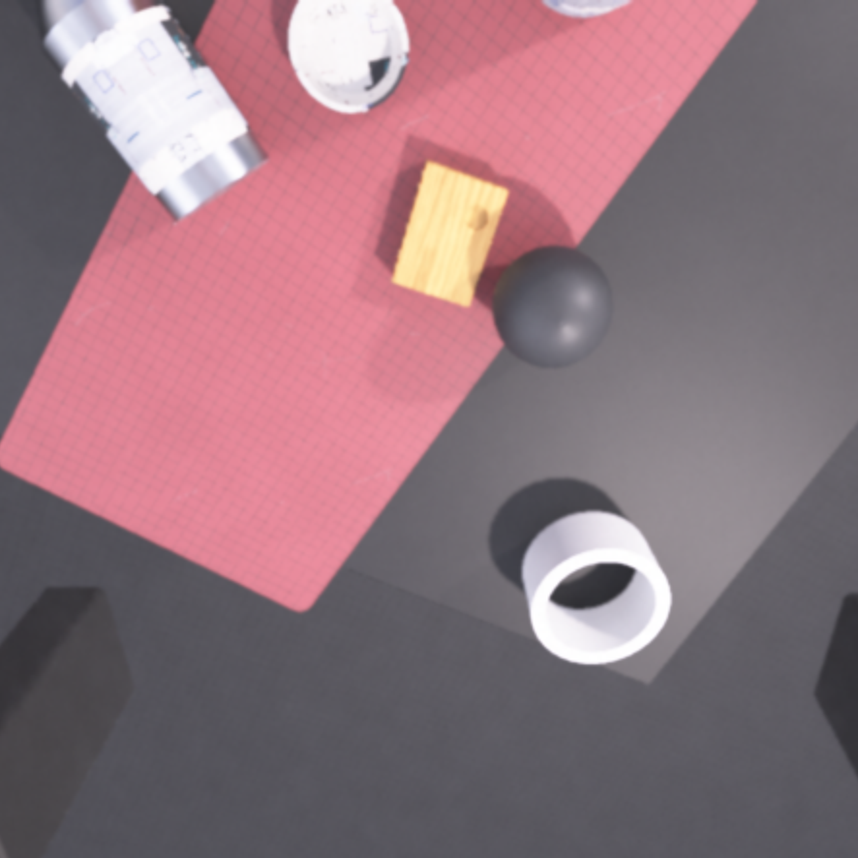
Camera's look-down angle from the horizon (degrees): 67
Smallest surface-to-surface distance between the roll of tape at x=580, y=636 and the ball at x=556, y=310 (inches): 5
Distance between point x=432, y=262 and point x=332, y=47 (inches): 5
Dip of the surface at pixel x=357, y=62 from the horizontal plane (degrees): 0
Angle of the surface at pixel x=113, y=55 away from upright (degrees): 83
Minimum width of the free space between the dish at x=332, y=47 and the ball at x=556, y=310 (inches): 4
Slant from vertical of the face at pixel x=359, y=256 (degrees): 90
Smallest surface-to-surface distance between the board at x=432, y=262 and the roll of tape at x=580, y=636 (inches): 7
